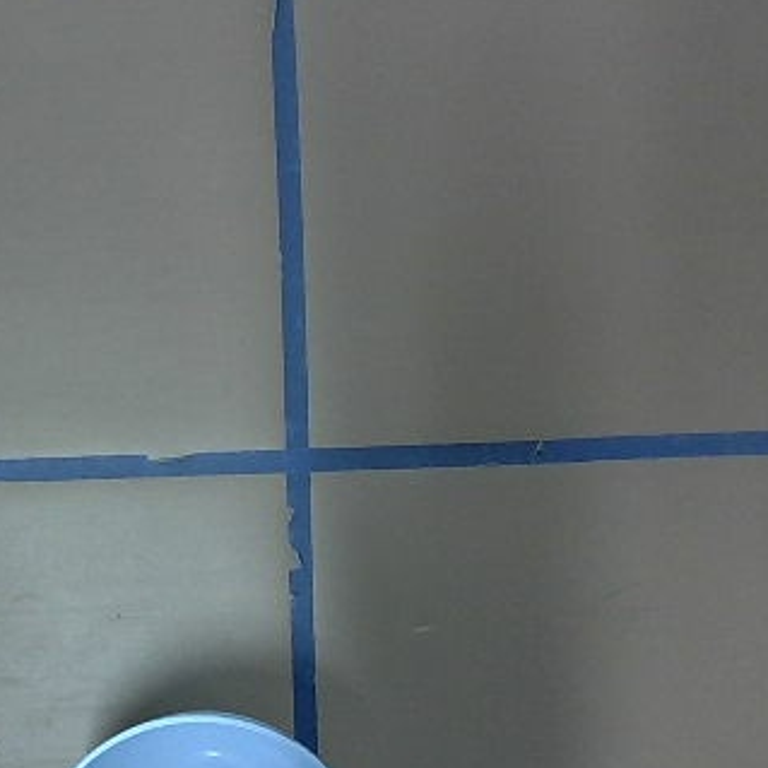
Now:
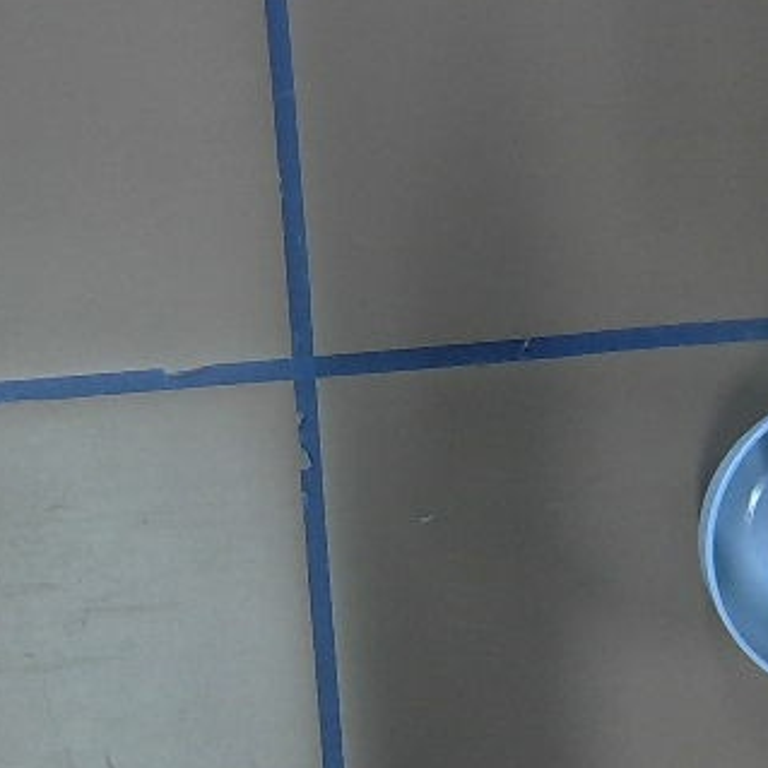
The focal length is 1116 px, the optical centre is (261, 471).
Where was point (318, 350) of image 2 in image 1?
[315, 442]
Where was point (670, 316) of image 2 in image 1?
[697, 424]
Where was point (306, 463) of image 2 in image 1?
[296, 562]
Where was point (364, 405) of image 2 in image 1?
[361, 504]
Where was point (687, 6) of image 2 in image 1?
[728, 92]
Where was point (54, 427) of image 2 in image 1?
[27, 511]
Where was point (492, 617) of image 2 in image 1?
[490, 739]
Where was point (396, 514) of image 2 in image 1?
[390, 622]
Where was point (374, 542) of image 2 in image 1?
[366, 652]
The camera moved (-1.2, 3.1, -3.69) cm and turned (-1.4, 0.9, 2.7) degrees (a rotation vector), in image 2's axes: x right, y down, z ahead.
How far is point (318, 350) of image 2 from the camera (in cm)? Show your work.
Same point in image 1: (315, 442)
Lens distortion: small
Corrected for the turn = (315, 442) rotated by (1.4, -0.9, -2.7) degrees = (295, 413)
Parallax in y = 413 − 350 = 63 px
Pixels from centre = 413 − 471 = -58 px
Depth = (focal length × move down − pixels from centre × move ahead) ÷ parallax = (1116 × 3.1 − (-58) × (-3.69)) ÷ 63 = (3459.6 − 214.02) ÷ 63 = 3245.58 ÷ 63 = 51.5 cm
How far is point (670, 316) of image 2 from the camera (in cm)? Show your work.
Same point in image 1: (697, 424)
Lens distortion: small
Corrected for the turn = (697, 424) rotated by (1.4, -0.9, -2.7) degrees = (674, 377)
Parallax in y = 377 − 316 = 61 px
Pixels from centre = 377 − 471 = -94 px
Depth = (focal length × move down − pixels from centre × move ahead) ÷ parallax = (1116 × 3.1 − (-94) × (-3.69)) ÷ 61 = (3459.6 − 346.86) ÷ 61 = 3112.74 ÷ 61 = 51.0 cm
